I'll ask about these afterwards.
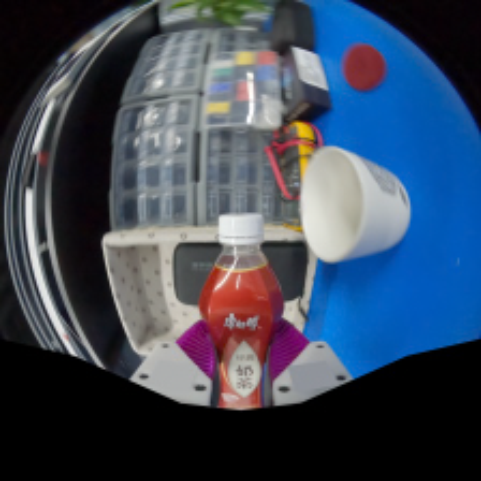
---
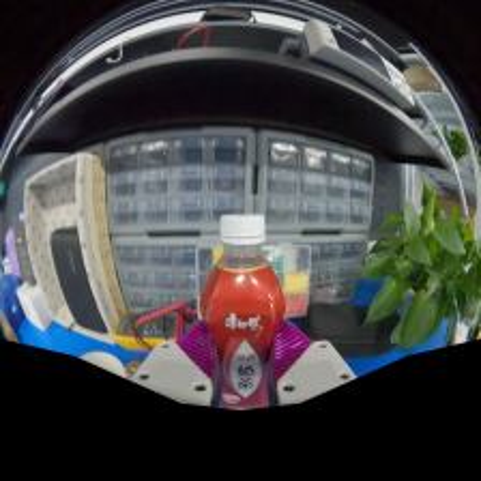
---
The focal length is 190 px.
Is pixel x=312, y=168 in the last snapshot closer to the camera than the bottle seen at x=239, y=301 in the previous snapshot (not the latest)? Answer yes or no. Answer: No
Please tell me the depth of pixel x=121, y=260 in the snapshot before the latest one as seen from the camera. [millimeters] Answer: 277 mm
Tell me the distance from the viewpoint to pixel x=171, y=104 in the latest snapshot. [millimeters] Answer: 277 mm
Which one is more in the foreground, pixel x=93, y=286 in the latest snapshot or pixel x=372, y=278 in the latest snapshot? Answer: Pixel x=93, y=286 in the latest snapshot
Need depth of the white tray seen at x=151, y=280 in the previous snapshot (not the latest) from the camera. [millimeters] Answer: 338 mm
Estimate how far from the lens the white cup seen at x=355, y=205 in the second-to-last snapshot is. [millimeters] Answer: 161 mm
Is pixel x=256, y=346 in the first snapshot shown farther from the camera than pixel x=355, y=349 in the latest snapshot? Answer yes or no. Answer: No
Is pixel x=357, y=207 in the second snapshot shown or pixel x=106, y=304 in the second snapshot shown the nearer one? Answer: Pixel x=106, y=304 in the second snapshot shown
